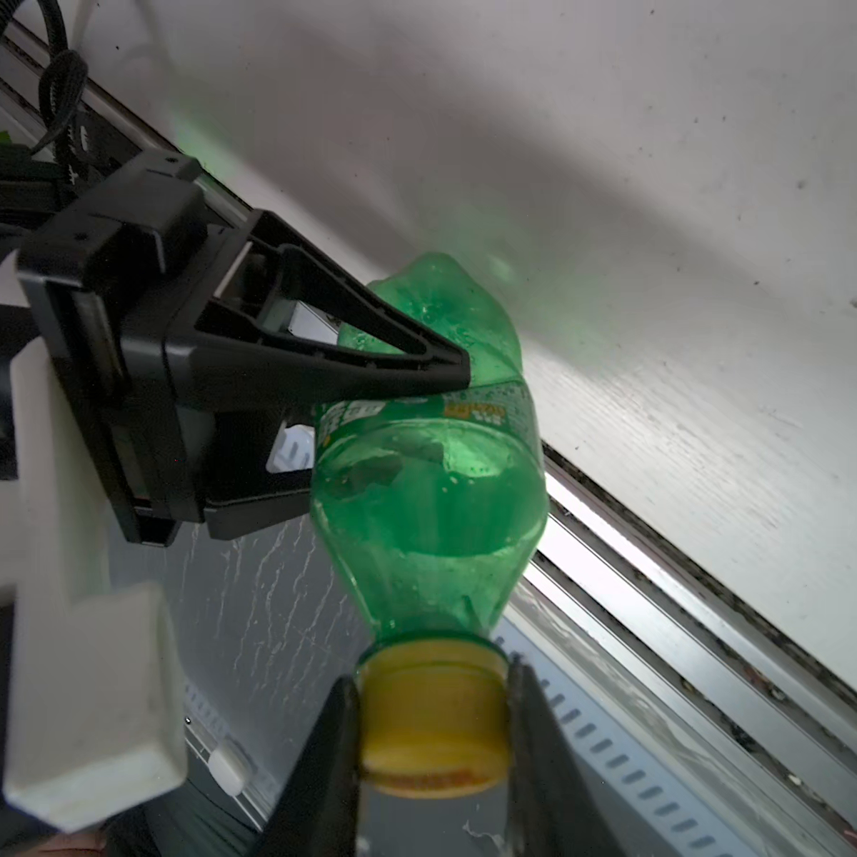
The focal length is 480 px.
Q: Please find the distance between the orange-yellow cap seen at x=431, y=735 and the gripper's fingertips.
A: 1.3 centimeters
